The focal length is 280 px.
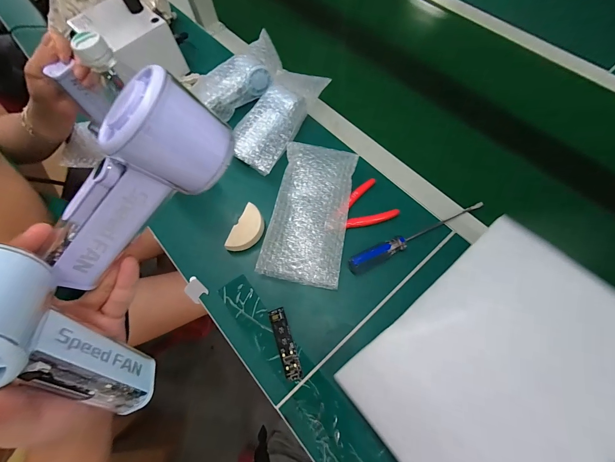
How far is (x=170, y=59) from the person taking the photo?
551 millimetres

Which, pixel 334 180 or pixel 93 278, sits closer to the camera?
pixel 93 278

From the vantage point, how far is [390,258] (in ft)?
1.366

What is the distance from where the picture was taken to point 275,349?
0.376 meters

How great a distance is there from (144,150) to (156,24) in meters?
0.524

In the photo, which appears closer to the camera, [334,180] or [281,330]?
[281,330]

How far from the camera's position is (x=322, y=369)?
0.365 meters

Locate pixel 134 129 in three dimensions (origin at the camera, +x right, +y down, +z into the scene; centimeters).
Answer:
(-8.7, -5.0, 14.1)

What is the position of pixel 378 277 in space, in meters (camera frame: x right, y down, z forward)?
(0.102, 0.067, 0.405)

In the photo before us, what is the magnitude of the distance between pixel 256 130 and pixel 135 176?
32.4 centimetres

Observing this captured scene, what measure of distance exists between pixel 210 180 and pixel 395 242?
11.87 inches

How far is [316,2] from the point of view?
958mm

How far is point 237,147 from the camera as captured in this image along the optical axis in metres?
0.464

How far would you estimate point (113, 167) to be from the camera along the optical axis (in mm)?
166

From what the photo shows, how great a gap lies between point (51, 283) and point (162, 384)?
0.923 m

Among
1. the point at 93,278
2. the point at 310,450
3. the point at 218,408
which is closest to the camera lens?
the point at 93,278

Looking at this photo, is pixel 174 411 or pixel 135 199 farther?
pixel 174 411

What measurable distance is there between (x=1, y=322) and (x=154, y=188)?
0.100 m

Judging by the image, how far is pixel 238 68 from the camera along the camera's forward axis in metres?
0.517

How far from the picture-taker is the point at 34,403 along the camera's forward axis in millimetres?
165

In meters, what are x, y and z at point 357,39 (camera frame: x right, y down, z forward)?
(0.177, -0.683, 1.006)

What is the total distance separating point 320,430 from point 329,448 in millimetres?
20

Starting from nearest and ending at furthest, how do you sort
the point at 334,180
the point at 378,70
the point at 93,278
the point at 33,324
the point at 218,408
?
the point at 33,324 → the point at 93,278 → the point at 334,180 → the point at 218,408 → the point at 378,70
